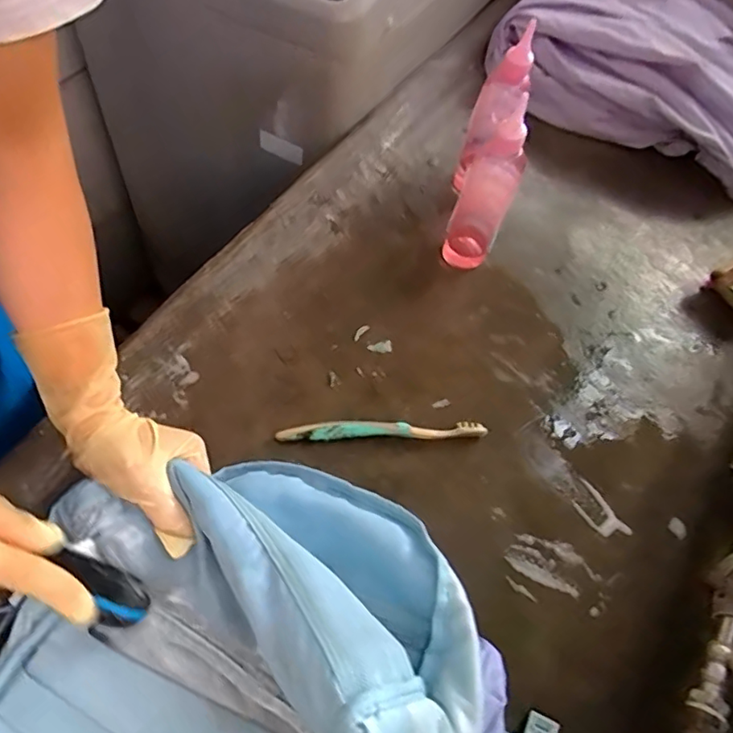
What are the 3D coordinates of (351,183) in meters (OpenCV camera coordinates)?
(-0.020, -0.210, 0.651)

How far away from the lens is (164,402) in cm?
49.8

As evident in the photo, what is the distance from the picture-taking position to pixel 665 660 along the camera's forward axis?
0.449 m

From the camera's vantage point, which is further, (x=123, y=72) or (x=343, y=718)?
(x=123, y=72)

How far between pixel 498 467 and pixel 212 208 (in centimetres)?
64.9

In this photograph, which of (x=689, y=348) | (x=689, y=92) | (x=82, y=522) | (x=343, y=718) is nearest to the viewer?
(x=343, y=718)

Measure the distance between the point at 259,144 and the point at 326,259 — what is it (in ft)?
0.872

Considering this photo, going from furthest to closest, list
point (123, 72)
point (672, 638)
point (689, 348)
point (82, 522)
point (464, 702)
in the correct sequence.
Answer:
point (123, 72), point (689, 348), point (672, 638), point (82, 522), point (464, 702)

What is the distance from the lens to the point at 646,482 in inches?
20.24

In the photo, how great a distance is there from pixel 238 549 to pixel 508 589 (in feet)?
0.774

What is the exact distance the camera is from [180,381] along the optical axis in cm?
50.8

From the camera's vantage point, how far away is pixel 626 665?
0.447 metres

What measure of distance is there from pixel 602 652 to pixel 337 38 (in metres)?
0.621

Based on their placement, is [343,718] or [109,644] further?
[109,644]

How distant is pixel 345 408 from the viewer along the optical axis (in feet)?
1.698

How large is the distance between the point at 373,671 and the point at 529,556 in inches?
8.32

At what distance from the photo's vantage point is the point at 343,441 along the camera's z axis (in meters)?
0.506

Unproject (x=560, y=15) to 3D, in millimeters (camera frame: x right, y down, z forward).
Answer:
(239, -437, 732)

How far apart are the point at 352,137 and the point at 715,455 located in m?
0.507

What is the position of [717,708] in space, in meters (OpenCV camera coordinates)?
(0.219, 0.215, 0.368)

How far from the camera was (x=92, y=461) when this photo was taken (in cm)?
38.7

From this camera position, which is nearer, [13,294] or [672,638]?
[13,294]

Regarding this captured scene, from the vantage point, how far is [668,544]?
1.638ft
